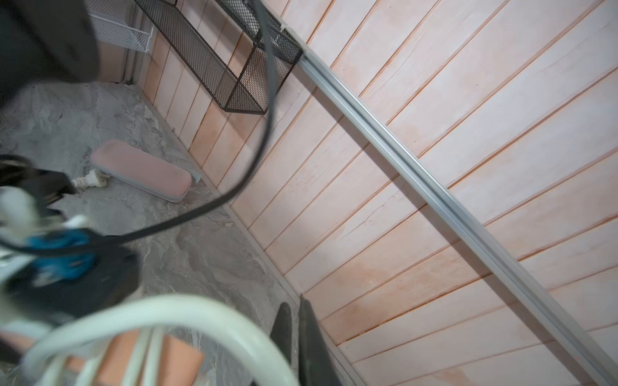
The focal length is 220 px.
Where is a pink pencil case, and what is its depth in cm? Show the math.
Pixel: (119, 160)
Endpoints: (134, 186), (148, 153)
Span in the image = √((148 - 134)² + (186 - 153)²) = 36 px
Physical span ≈ 7.1 cm
Depth = focal length × physical span / span in the image = 220 × 7.1 / 36 = 43.4 cm
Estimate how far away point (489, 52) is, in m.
0.302
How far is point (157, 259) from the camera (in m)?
0.388
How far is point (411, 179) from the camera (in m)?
0.345
